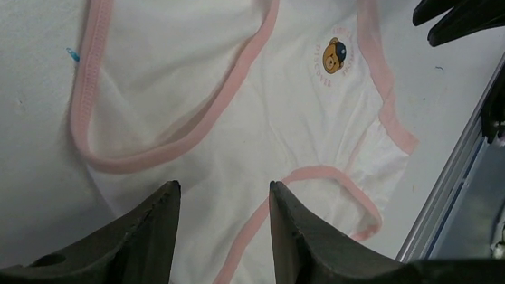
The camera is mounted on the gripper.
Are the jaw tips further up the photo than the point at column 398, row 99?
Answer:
No.
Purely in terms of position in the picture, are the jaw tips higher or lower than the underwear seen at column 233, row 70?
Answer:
The jaw tips are lower in the picture.
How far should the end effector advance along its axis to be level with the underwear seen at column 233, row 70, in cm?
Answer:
6.1 centimetres in the pointing direction.
